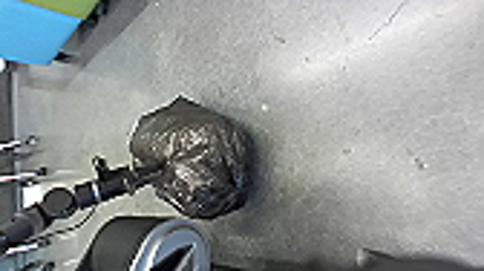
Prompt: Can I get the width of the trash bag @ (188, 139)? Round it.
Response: 23 cm

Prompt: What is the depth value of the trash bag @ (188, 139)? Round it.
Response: 60 cm

